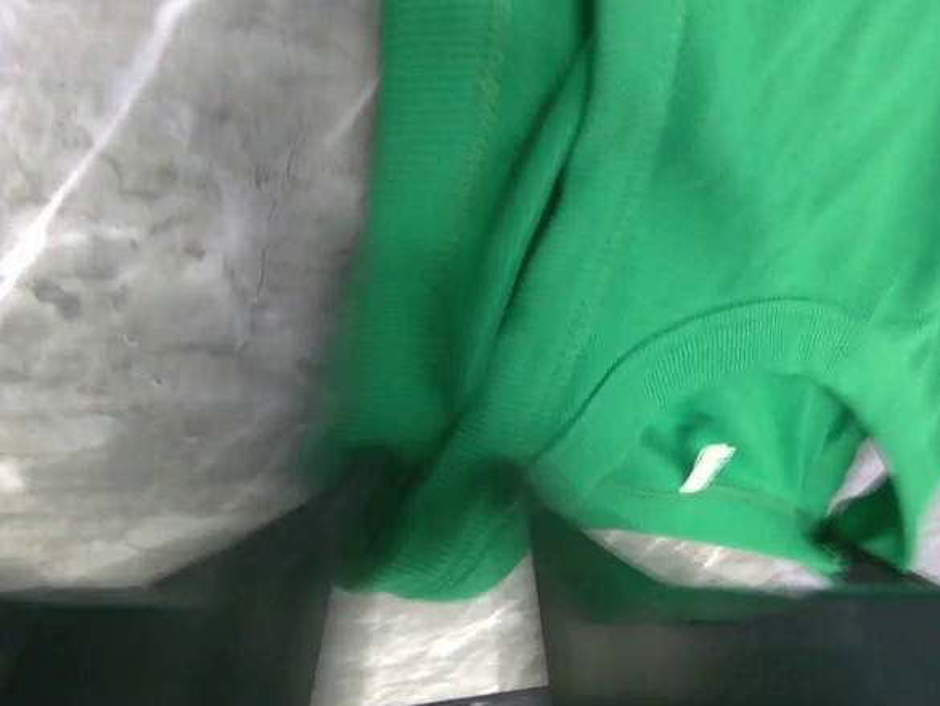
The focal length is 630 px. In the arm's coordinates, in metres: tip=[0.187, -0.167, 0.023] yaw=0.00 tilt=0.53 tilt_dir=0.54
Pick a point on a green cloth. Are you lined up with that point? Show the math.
Green cloth: pixel (672, 229)
Going straight down, the gripper lands at: (432, 460)
Offset right in the picture ≈ 0.066 m
Offset up in the picture ≈ 0.045 m
Picture right, in the arm's axes = (cos(yaw), sin(yaw)) = (cos(0.00), sin(0.00)) = (1.000, 0.000)
Picture up, in the arm's axes = (-sin(yaw), cos(yaw)) = (0.000, 1.000)
Move = offset right × picture right + offset up × picture up = 0.066 × (1.000, 0.000) + 0.045 × (0.000, 1.000) = (0.066, 0.045) m
New position = tip + move = (0.187, -0.167) + (0.066, 0.045) = (0.253, -0.122) m
Distance to move = √(0.066² + 0.045²) = 0.080 m
Lined up (within 0.02 m)? 0.080 ≥ 0.02, so no
